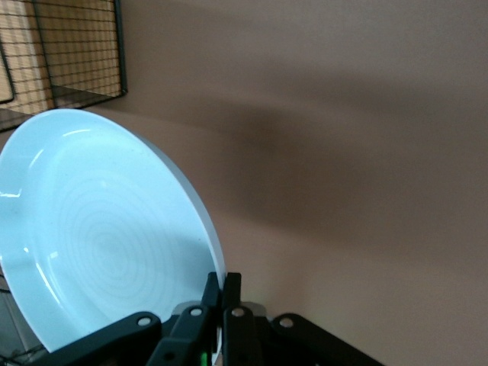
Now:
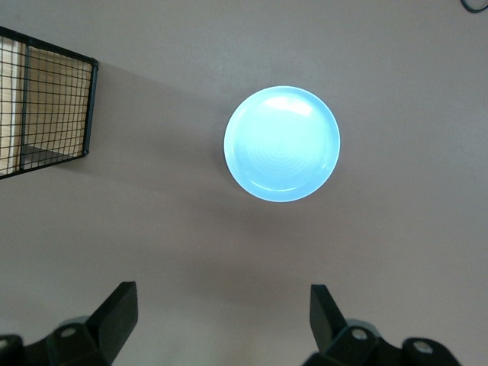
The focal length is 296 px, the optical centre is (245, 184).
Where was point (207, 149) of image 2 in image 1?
[240, 75]
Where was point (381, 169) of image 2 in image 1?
[465, 81]
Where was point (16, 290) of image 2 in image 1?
hidden
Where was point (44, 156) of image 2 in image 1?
[79, 97]
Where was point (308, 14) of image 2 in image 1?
out of view
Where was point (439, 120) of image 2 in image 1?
out of view
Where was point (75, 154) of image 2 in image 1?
[113, 94]
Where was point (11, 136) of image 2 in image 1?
[37, 79]
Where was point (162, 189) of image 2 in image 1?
[200, 124]
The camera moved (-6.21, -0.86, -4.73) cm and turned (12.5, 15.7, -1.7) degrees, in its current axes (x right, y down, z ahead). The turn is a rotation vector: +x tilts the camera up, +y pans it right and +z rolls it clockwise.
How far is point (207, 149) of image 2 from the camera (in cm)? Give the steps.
Match in image 1: (240, 75)
Lens distortion: small
Corrected for the turn = (240, 75) rotated by (-12.5, -15.7, 1.7) degrees = (161, 140)
Shift in x = 161 - 207 = -46 px
Pixels from centre = 161 - 245 = -84 px
Depth = (focal length * move right - pixels from centre * move ahead) / shift = (296 * (-6.21) - (-84) * (-4.73)) / (-46) = (-1838.16 - 397.32) / (-46) = -2235.48 / (-46) = 48.6 cm
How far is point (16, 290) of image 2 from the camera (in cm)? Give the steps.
Match in image 1: hidden, so can't triangulate
Depth: about 56.9 cm
